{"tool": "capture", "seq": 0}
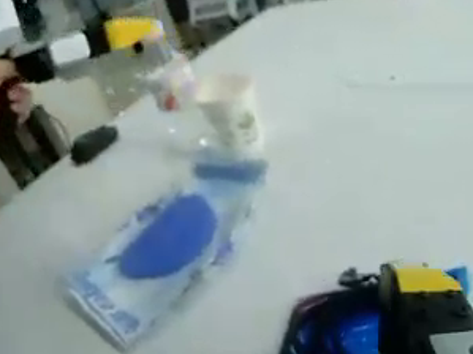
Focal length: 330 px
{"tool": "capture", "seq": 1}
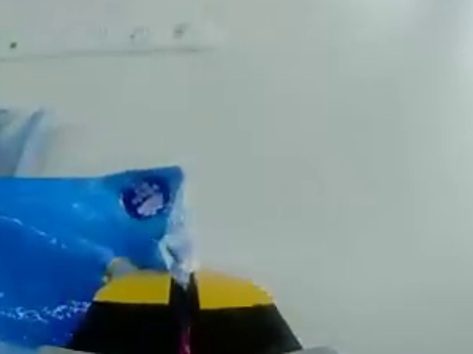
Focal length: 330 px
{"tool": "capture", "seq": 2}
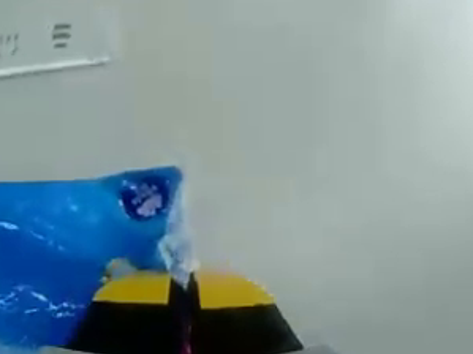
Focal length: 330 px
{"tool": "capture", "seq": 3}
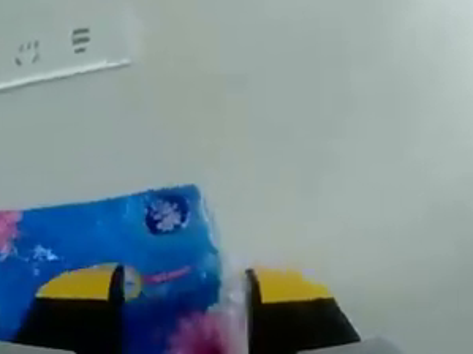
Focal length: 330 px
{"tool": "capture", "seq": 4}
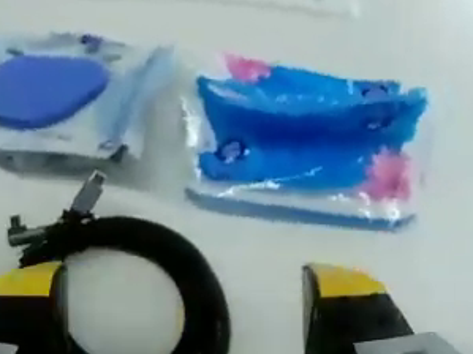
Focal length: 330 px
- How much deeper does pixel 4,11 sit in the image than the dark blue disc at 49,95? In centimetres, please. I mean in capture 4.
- 9.1 centimetres.
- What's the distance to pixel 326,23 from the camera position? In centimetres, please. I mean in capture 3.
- 23.7 centimetres.
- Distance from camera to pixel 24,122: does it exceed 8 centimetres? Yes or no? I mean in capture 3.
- Yes.
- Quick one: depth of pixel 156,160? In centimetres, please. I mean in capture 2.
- 17.2 centimetres.
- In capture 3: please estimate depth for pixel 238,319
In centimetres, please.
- 14.4 centimetres.
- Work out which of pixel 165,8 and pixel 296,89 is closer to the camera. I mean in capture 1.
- Pixel 296,89.
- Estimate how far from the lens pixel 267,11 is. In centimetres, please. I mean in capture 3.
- 23.4 centimetres.
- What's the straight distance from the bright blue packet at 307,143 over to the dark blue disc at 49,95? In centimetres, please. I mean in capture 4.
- 17.3 centimetres.
